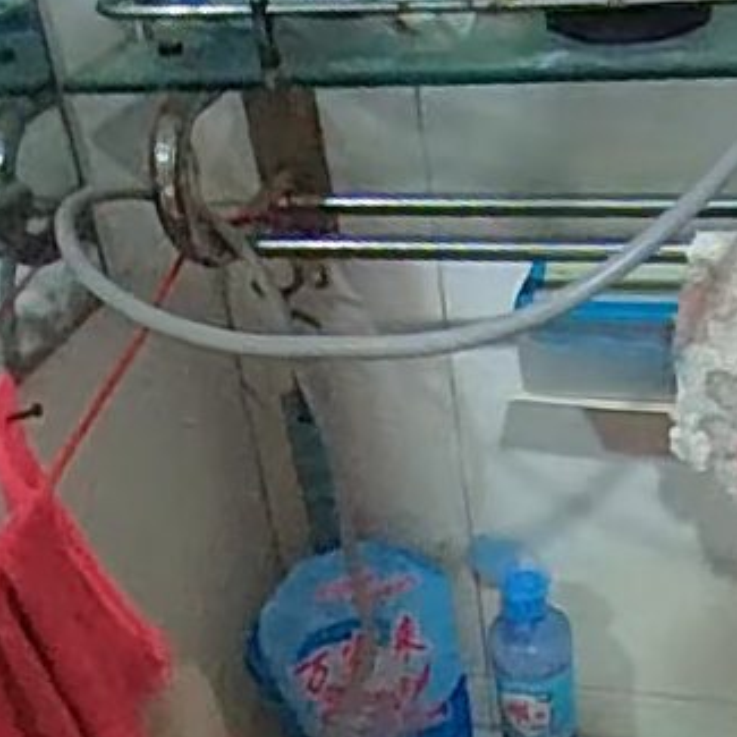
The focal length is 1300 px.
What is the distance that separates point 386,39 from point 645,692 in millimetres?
458

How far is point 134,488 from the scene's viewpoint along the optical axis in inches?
31.28

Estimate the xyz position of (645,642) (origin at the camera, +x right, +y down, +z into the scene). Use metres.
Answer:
(0.168, 0.166, 0.778)

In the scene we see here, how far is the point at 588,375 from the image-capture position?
619 mm

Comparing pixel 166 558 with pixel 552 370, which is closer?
pixel 552 370

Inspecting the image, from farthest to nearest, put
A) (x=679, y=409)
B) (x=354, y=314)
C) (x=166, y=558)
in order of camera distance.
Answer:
(x=166, y=558), (x=354, y=314), (x=679, y=409)

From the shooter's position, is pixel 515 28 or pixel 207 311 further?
pixel 207 311

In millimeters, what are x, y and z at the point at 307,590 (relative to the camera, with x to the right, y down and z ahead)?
(-34, 125, 739)

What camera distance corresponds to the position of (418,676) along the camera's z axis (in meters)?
0.768

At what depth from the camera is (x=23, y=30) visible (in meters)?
0.589

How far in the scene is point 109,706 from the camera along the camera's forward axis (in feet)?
1.738

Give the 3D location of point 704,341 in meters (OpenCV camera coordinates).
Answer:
(0.149, -0.012, 0.565)

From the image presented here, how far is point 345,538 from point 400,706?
11.3cm

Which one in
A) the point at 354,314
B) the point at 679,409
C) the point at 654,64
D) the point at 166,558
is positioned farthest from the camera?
the point at 166,558

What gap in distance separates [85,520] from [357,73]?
1.262 feet

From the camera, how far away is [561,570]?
0.770 meters

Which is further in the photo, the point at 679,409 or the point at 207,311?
the point at 207,311

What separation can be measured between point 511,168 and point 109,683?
318 mm

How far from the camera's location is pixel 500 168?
668 mm

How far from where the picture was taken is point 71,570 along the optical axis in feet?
1.696

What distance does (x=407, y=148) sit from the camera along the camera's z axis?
2.199ft

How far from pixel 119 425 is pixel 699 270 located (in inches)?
14.57

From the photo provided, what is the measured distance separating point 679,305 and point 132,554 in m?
0.406
